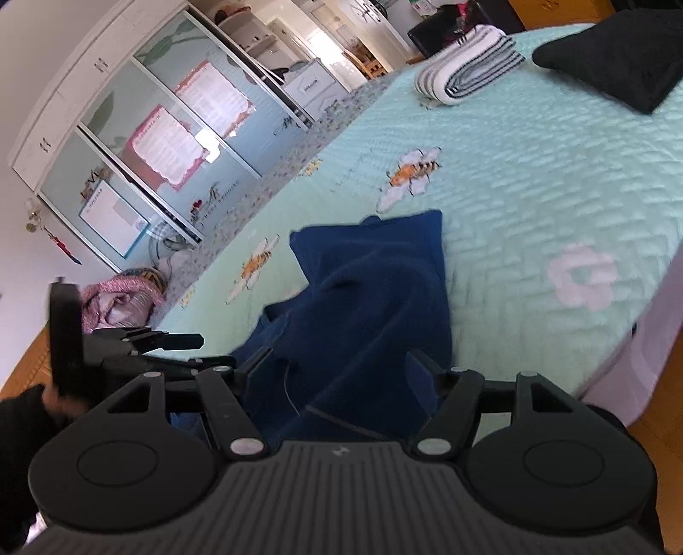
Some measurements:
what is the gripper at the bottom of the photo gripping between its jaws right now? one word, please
nothing
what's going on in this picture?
a gripper is reaching toward a crumpled navy blue cloth on a bed with a pale green patterned cover, in a room with wall cabinets that have papers stuck on them.
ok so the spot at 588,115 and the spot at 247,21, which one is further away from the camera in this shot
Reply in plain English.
Comparing how far the spot at 588,115 and the spot at 247,21 are from the camera, the farther is the spot at 247,21.
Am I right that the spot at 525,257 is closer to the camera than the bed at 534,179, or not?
Yep.
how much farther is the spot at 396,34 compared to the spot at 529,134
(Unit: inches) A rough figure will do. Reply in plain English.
Relative to the spot at 529,134, the spot at 396,34 is further back by 68 inches.
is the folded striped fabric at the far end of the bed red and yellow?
no, the folded striped fabric is white with dark stripes.
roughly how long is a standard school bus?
a full-size school bus is usually around 11 to 12 metres long.
